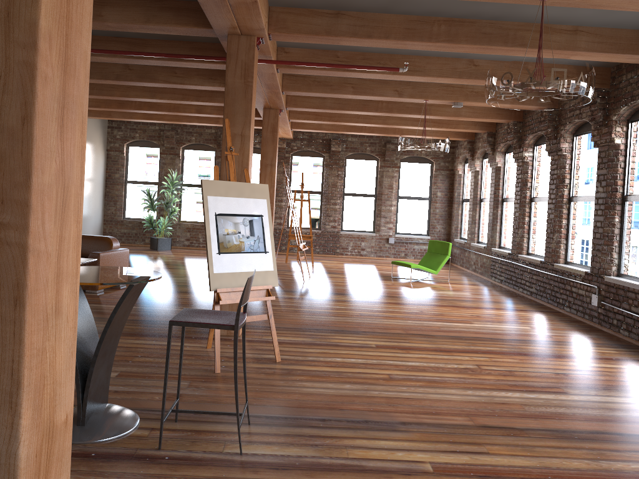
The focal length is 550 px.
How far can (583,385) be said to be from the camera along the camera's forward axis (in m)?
4.69

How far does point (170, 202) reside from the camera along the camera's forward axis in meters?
14.0

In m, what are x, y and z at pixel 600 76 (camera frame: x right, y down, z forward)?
(3.65, -1.79, 7.18)

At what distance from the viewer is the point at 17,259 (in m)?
1.26

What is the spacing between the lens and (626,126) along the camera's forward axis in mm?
7089

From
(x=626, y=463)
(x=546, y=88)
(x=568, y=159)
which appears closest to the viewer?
(x=626, y=463)

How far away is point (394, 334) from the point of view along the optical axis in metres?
6.17

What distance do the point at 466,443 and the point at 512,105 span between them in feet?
9.22

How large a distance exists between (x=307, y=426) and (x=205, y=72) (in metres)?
6.39

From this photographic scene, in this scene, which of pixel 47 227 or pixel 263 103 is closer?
pixel 47 227

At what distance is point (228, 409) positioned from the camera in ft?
12.2

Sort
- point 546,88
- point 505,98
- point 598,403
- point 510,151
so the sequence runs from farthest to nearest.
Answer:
point 510,151 → point 505,98 → point 598,403 → point 546,88

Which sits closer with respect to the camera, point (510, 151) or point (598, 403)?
point (598, 403)

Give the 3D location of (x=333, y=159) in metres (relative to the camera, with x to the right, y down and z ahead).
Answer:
(0.38, -1.45, 14.86)

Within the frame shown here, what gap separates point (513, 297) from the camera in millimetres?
9382

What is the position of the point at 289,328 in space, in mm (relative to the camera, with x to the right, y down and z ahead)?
(-338, 1280, 6180)

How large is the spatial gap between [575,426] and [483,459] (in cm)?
99

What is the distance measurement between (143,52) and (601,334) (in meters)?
6.46

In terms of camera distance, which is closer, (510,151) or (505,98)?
(505,98)

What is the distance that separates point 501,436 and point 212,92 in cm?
803

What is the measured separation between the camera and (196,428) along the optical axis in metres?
3.38

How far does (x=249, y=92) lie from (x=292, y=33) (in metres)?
0.75

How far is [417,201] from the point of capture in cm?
1513
